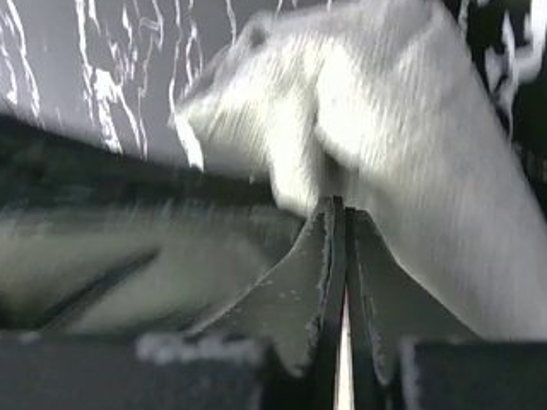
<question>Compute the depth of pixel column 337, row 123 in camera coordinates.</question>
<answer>I'd estimate 12.7 cm.</answer>
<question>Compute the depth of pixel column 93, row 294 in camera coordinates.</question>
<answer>I'd estimate 14.7 cm.</answer>
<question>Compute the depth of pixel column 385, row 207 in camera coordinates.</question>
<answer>I'd estimate 12.6 cm.</answer>
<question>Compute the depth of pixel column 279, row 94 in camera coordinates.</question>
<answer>I'd estimate 13.6 cm.</answer>
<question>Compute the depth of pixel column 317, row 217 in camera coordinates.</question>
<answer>I'd estimate 13.5 cm.</answer>
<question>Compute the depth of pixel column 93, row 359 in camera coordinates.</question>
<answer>I'd estimate 3.6 cm.</answer>
